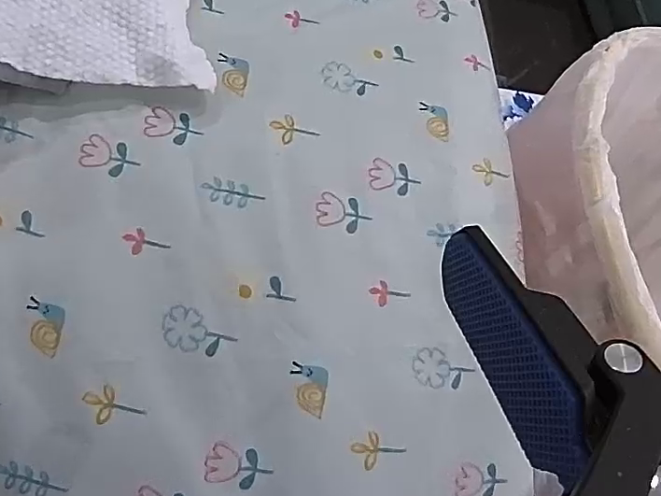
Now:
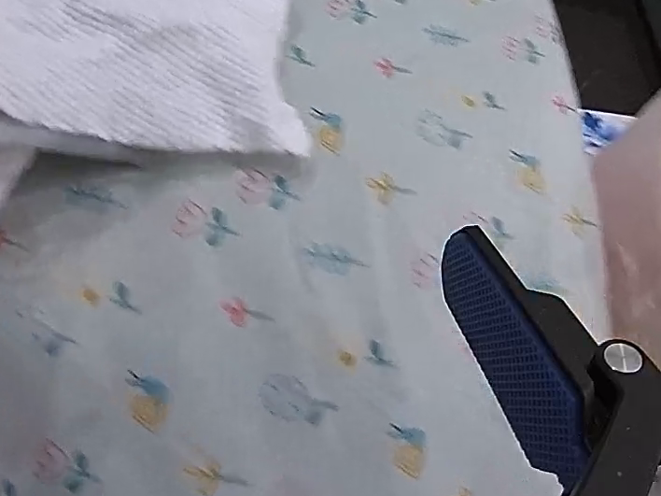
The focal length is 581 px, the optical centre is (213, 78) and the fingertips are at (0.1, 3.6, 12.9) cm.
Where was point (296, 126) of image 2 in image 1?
[203, 66]
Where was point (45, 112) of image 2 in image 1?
out of view
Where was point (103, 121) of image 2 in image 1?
[17, 52]
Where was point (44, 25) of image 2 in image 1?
out of view
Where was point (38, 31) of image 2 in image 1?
out of view
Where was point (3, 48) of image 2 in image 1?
out of view
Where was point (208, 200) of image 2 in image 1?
[113, 134]
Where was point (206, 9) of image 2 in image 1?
out of view
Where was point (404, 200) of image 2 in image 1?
[307, 141]
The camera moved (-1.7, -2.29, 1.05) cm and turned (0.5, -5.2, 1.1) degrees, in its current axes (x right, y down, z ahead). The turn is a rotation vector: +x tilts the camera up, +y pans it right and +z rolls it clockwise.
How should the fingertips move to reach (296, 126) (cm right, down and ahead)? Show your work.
Same point in image 1: (203, 66)
Lens distortion: small
Without the rotation = (203, 66) rotated by (-0.5, 5.2, -1.1) degrees = (256, 71)
Disparity in y = 71 - 126 = -55 px
Pixels from centre = 71 - 78 = -7 px
Depth = (focal length * move down - pixels from centre * move ahead) / disparity = (581 * (-2.29) - (-7) * 1.05) / (-55) = (-1330.49 - (-7.35)) / (-55) = -1323.14 / (-55) = 24.1 cm
Right of the camera = (x - centre x) * depth / focal length = (296 - 213) * 24.1 / 581 = 3.4 cm
Down from the camera = (y - centre y) * depth / focal length = (126 - 78) * 24.1 / 581 = 2.0 cm
From the fingertips = (right, down, depth) - fingertips = (3.4, 2.0, 24.1) - (0.1, 3.6, 12.9) = (3.3, -1.6, 11.2) cm
Between the fingers? no
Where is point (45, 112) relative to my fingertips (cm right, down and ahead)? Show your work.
Same point in image 1: out of view, so can't triangulate
Depth: about 20.2 cm
Right of the camera: about -6.0 cm
Down from the camera: about 1.2 cm
From the fingertips = (right, down, depth) - fingertips = (-6.0, 1.2, 20.2) - (0.1, 3.6, 12.9) = (-6.1, -2.4, 7.3) cm
Between the fingers? no
